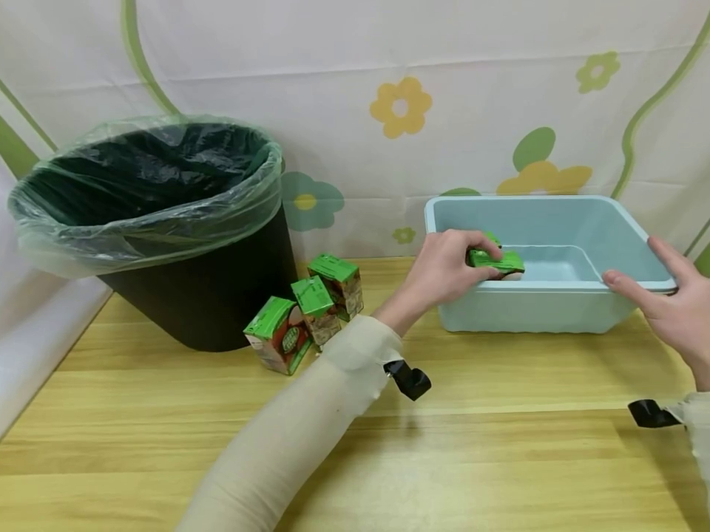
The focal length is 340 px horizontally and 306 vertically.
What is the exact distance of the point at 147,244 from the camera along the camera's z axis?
330mm

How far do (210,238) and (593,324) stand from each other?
20.09 inches

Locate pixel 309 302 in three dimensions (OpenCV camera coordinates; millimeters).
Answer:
(-57, 51, 440)

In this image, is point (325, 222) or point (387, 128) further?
point (325, 222)

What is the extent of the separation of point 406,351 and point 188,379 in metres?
0.308

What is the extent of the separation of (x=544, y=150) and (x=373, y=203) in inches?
10.60

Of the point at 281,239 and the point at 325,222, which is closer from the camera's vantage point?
the point at 281,239

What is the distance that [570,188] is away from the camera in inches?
20.59

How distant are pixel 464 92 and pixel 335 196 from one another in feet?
0.831

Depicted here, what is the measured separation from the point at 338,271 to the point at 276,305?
99 mm

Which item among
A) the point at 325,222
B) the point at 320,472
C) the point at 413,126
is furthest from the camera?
the point at 325,222

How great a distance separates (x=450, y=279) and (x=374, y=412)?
0.728ft

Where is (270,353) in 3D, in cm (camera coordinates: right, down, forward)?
(-10.8, 12.4, 45.0)

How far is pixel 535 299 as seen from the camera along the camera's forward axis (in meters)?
0.423

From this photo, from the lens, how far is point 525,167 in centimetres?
49.7

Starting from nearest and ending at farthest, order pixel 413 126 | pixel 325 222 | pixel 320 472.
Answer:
pixel 320 472, pixel 413 126, pixel 325 222

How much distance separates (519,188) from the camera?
1.727 feet

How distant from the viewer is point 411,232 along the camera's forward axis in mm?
616

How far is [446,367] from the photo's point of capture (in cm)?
46.6

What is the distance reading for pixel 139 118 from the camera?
0.467 m

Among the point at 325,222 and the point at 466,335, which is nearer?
the point at 466,335

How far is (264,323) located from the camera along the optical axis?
41.9 centimetres

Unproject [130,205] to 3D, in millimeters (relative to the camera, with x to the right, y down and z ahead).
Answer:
(-323, -96, 523)
